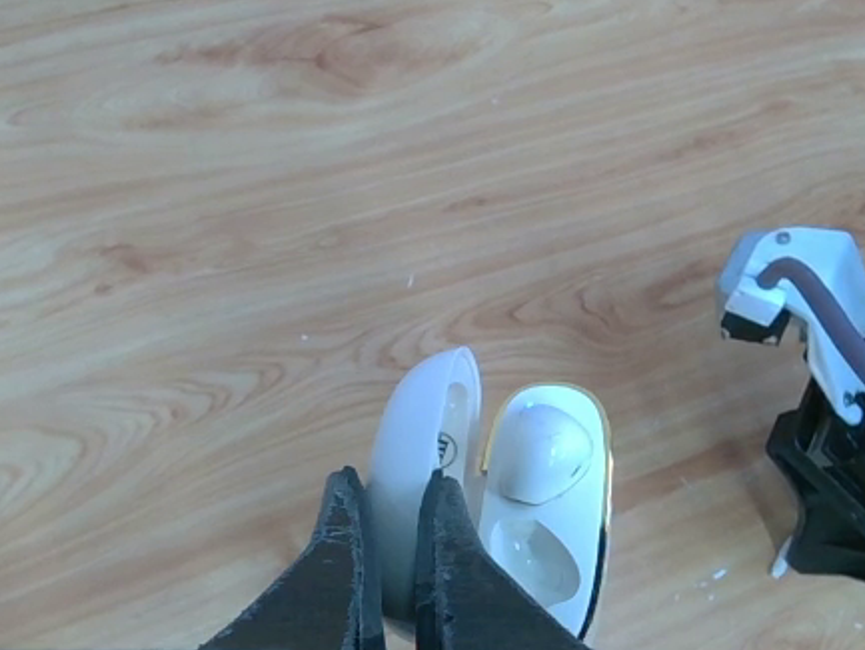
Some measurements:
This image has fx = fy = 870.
- How wide is the white earbud, so I know how far to open the claw?
A) 9.2 cm B) 1.9 cm C) 5.4 cm D) 3.2 cm
- B
- What's the depth of the white earbud in this frame?
A) 32.9 cm B) 15.3 cm C) 48.1 cm D) 22.4 cm
- B
